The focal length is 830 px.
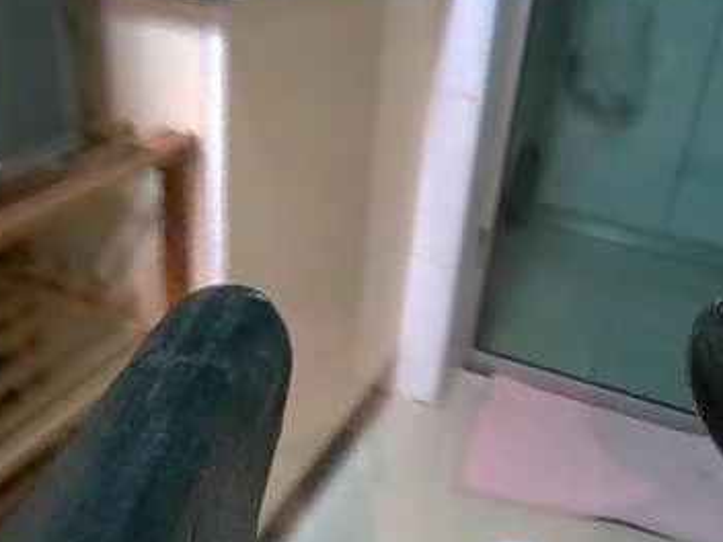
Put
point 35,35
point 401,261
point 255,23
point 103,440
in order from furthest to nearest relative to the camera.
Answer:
1. point 401,261
2. point 255,23
3. point 35,35
4. point 103,440

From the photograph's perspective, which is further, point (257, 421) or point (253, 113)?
point (253, 113)

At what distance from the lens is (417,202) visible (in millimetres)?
1183

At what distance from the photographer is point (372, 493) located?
3.788ft

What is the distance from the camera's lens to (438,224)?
118.8 cm

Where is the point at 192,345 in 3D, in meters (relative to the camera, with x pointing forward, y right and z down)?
(0.082, -0.016, 0.007)

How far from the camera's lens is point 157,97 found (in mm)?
722

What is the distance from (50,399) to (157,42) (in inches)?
11.98

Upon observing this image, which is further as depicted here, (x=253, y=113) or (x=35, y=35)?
(x=253, y=113)

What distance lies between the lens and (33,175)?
604 millimetres

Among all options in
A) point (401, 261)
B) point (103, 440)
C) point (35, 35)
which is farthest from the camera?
point (401, 261)

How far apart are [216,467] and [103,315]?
0.771 meters

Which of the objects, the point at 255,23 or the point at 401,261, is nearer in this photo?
the point at 255,23

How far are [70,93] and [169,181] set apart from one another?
0.129 m

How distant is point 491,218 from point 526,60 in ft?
0.782

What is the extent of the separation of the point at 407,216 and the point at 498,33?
274mm

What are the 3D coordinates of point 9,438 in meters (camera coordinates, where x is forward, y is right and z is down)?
(0.663, -0.266, 0.127)

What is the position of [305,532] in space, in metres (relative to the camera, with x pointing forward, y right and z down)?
(1.090, -0.070, 0.335)

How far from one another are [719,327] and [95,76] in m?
0.718

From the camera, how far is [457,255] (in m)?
1.200

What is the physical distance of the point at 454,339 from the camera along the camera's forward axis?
1.315 metres

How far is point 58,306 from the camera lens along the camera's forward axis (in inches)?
31.84

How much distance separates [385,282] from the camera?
45.56 inches
